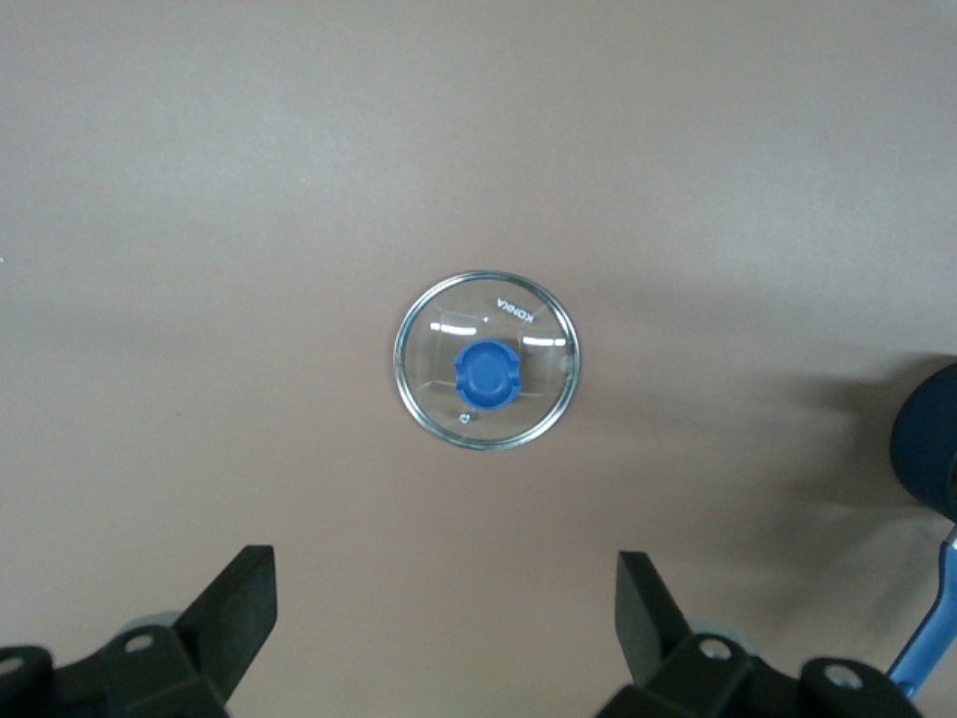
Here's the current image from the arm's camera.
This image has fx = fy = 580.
Query: How far from the tips of my gripper is the blue knob at (486, 365)? Tell me briefly.
Result: Something like 0.339 m.
